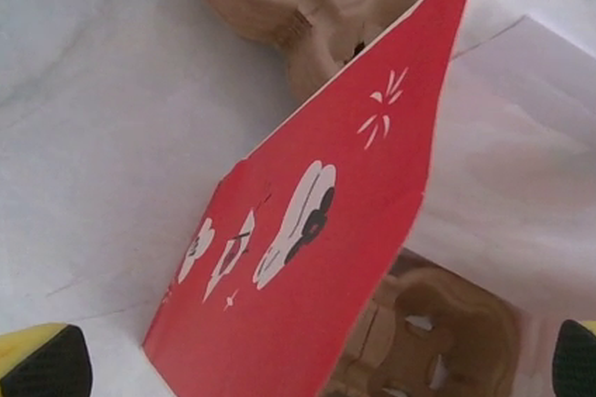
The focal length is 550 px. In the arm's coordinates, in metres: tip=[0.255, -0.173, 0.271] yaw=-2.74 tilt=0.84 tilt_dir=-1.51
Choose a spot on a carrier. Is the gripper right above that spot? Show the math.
Carrier: at (437, 359)
Spot straight below the gripper: (321, 351)
Offset right in the picture ≈ 0.177 m
Offset up in the picture ≈ -0.016 m
Picture right, in the arm's axes = (cos(yaw), sin(yaw)) = (cos(-2.74), sin(-2.74)) = (-0.920, -0.391)
Picture up, in the arm's axes = (-sin(yaw), cos(yaw)) = (0.391, -0.920)
Move = offset right × picture right + offset up × picture up = 0.177 × (-0.920, -0.391) + (-0.016) × (0.391, -0.920) = (-0.169, -0.054) m
New position = tip + move = (0.255, -0.173) + (-0.169, -0.054) = (0.086, -0.227) m
Distance to move = √((-0.169)² + (-0.054)²) = 0.177 m
Lined up (within 0.02 m)? 0.177 ≥ 0.02, so no
